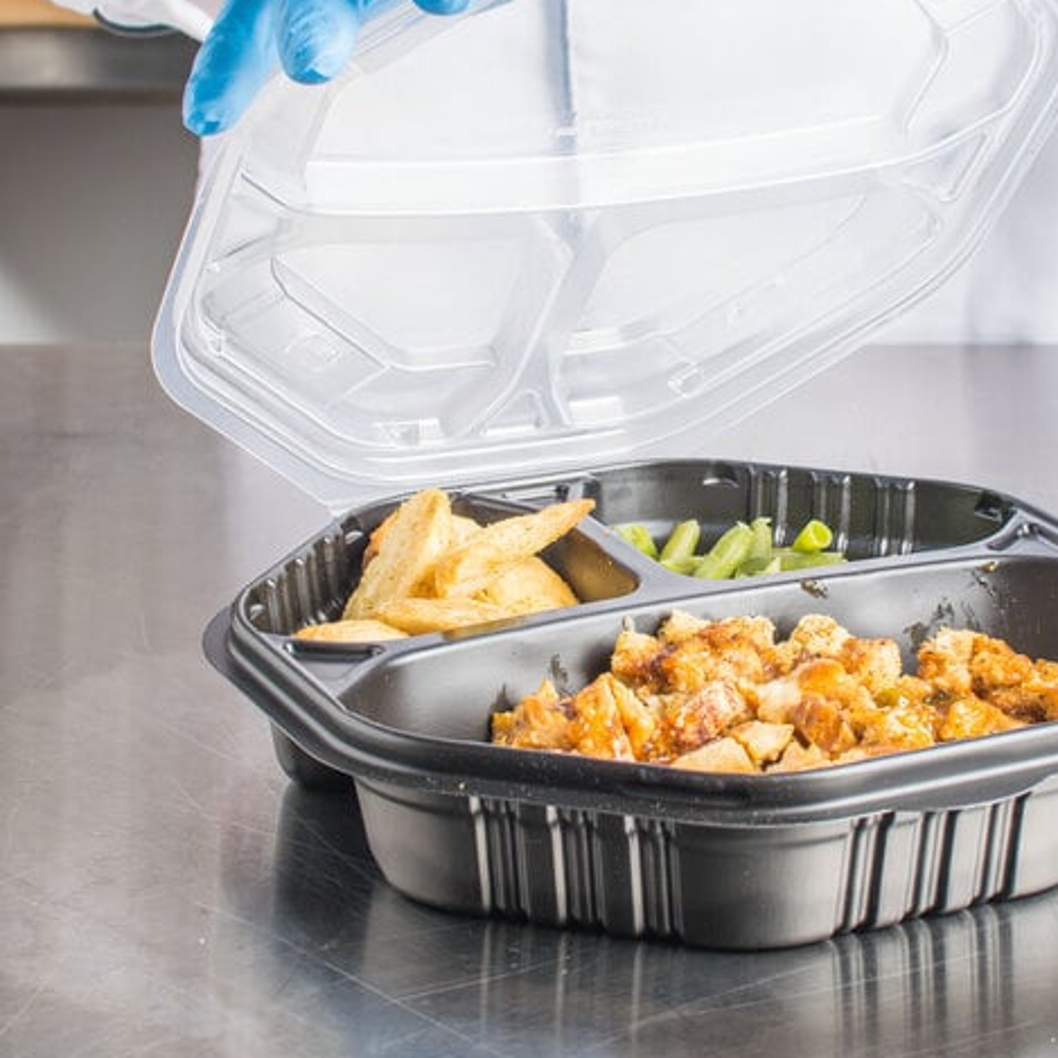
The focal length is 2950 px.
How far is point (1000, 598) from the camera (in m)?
0.80
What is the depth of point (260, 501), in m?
1.06
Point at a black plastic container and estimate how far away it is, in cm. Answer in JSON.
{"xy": [727, 820], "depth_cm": 64.2}
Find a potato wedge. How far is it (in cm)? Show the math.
Position in the image: (504, 547)
Edge pixels: (431, 585), (589, 499)
Span in the image = √((589 − 431)² + (585 − 499)²) = 180 px
Real span ≈ 4.9 cm
Distance = focal length × real span / span in the image = 2950 × 4.9 / 180 = 80.3 cm
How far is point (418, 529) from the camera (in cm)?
80.4
